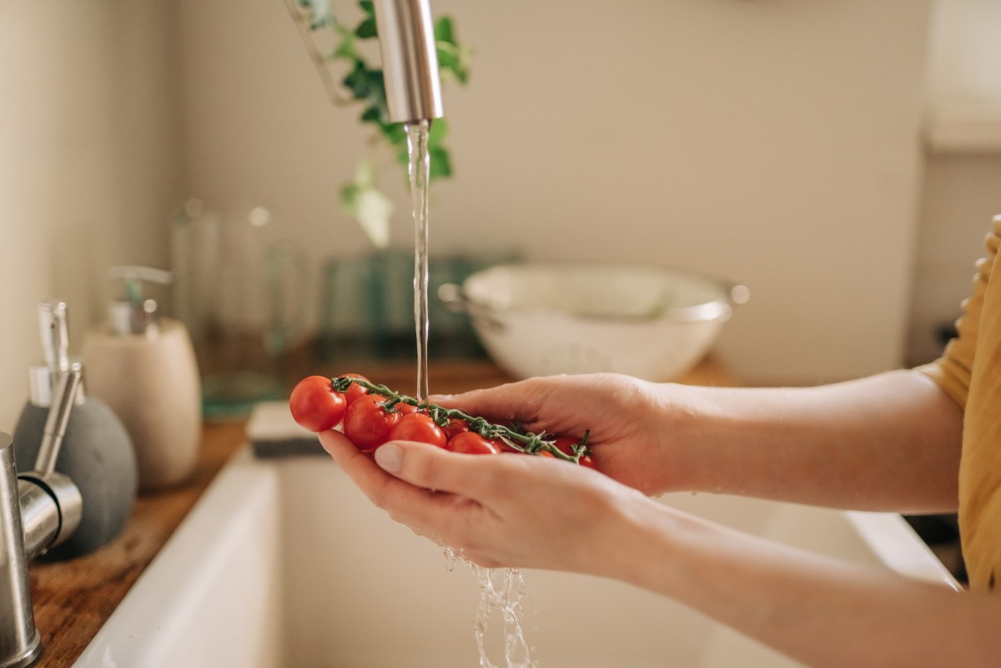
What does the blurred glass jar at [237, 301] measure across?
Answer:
125 mm
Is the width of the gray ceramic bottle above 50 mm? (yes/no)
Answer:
yes
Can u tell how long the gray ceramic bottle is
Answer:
179 mm
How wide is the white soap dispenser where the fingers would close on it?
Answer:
87 mm
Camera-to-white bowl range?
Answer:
1183 mm
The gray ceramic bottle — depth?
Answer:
956 mm
